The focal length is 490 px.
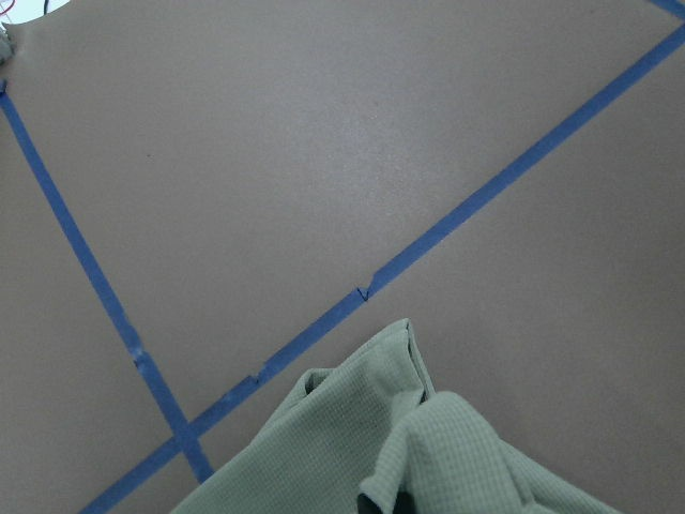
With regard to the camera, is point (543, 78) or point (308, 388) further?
point (543, 78)

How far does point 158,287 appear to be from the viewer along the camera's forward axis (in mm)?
312

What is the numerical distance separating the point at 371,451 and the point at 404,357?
48 mm

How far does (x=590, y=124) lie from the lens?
11.63 inches

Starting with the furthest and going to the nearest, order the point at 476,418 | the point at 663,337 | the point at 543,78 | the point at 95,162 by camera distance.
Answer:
the point at 95,162
the point at 543,78
the point at 663,337
the point at 476,418

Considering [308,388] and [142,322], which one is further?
[142,322]

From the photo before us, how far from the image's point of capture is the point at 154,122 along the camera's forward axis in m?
0.37

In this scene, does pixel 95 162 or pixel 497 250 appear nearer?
pixel 497 250

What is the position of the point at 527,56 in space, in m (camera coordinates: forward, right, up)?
(0.324, 0.120, 0.130)

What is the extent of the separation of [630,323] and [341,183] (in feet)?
0.59

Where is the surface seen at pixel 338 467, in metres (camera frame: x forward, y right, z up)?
(0.242, -0.002, -0.104)

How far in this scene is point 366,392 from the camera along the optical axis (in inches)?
10.14

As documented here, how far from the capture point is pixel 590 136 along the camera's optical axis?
0.29 metres

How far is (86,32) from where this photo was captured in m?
0.43

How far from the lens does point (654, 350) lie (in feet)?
0.79

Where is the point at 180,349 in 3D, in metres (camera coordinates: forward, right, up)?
(0.292, -0.096, -0.056)

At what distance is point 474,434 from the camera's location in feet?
0.56

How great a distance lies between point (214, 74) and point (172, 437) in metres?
0.26

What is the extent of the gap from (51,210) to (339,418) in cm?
26.1

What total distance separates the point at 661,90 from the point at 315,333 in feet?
0.82

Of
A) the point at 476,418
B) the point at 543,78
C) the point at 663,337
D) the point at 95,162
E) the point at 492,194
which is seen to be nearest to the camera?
the point at 476,418

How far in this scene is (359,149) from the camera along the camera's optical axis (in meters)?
0.32

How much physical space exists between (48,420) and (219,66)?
269 millimetres
